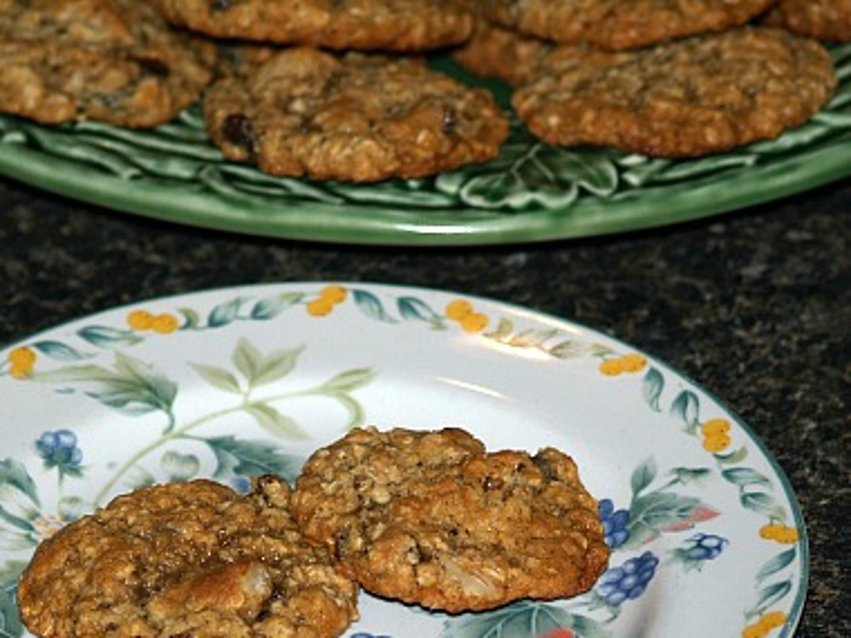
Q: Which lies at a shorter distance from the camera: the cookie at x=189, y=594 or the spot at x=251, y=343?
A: cookie at x=189, y=594
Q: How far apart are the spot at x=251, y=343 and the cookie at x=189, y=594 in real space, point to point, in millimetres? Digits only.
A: 105
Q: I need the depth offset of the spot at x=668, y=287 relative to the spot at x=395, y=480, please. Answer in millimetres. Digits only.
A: 123
